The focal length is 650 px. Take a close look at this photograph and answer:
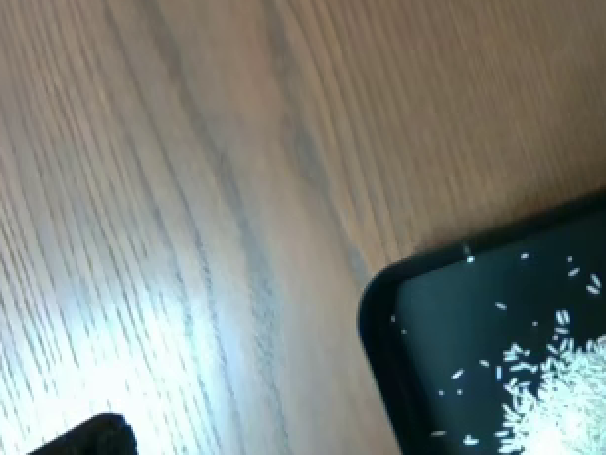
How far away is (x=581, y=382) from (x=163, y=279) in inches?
8.19

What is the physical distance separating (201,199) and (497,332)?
0.16m

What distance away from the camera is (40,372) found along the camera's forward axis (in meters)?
0.33

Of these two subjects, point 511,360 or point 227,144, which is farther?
point 227,144

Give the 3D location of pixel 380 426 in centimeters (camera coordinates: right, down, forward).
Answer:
(3.8, 9.6, 31.0)

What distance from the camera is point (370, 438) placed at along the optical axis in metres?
0.31

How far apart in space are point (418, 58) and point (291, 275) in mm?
125

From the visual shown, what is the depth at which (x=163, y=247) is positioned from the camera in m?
0.33

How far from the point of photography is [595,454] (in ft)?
0.96

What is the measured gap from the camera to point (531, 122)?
0.31 m

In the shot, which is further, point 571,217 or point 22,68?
point 22,68

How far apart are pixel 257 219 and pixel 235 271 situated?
0.089ft

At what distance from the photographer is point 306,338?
316 mm

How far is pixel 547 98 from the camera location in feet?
1.02

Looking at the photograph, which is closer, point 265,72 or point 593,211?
point 593,211

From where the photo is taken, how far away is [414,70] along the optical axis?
0.32 m

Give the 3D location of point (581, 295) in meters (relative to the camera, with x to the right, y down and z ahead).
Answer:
(0.136, 0.033, 0.299)

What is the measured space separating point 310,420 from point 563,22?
235mm

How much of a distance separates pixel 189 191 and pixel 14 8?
0.13 metres

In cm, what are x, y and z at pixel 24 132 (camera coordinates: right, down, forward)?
(-13.2, -4.6, 33.8)

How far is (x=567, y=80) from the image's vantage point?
0.31 metres
